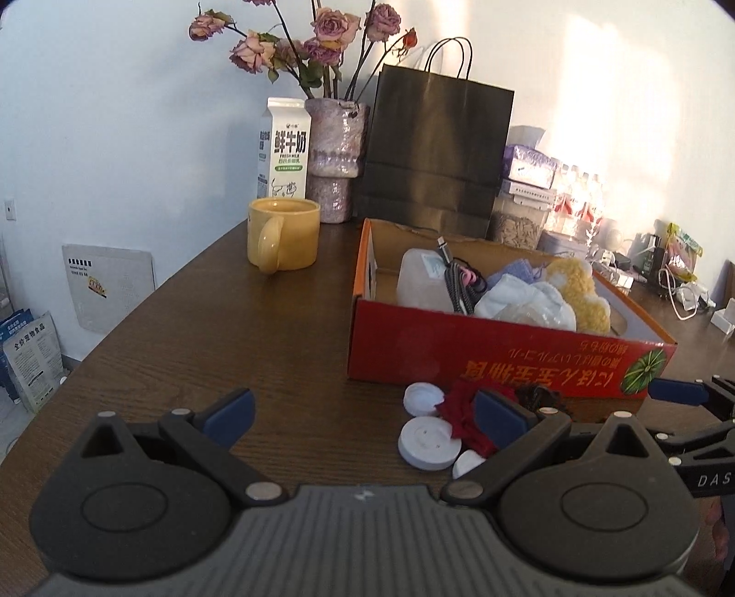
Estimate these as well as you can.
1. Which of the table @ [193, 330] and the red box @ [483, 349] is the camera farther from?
table
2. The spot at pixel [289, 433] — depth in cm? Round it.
21
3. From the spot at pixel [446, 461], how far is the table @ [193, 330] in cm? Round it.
24
